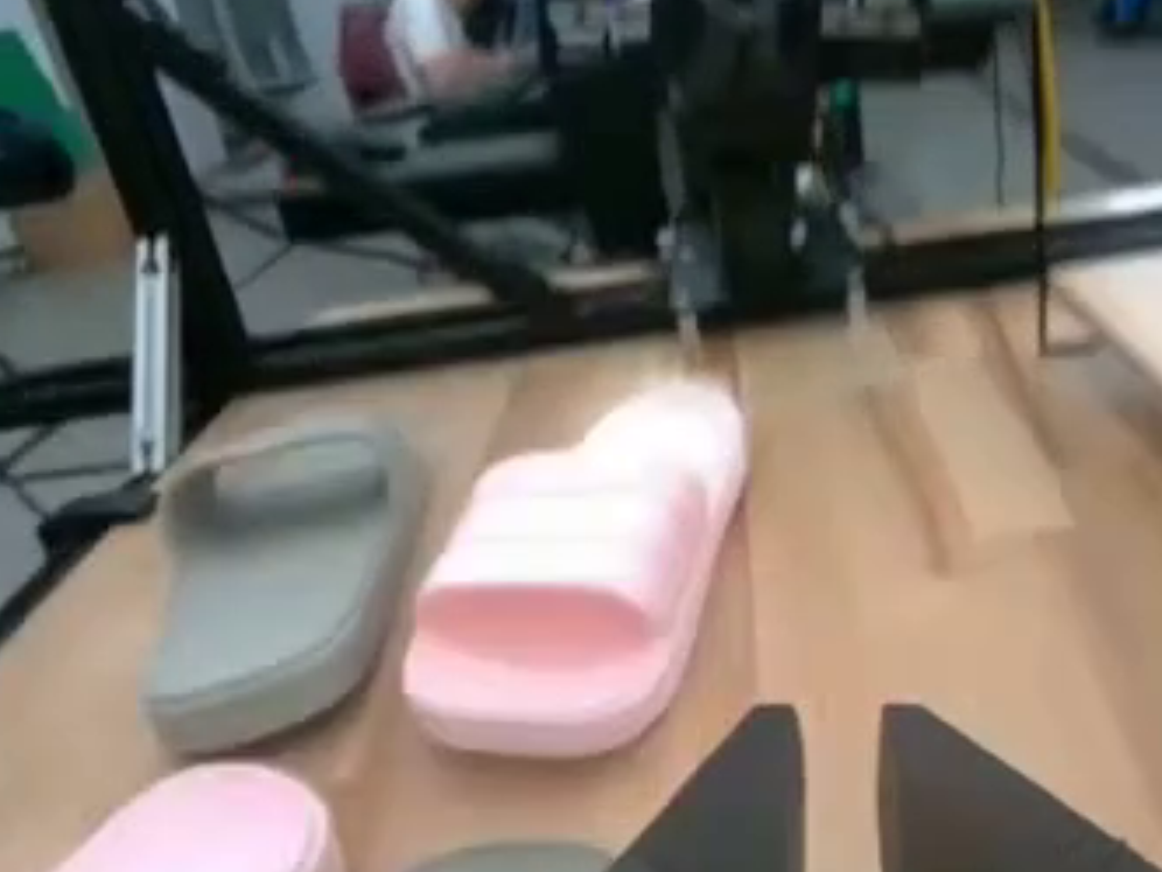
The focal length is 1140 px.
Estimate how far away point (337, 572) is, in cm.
46.4
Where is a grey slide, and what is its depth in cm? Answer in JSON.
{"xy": [299, 506], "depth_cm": 52.7}
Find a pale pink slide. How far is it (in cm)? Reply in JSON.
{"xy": [561, 597], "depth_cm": 38.7}
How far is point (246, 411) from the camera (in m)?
0.75
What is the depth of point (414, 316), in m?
0.81
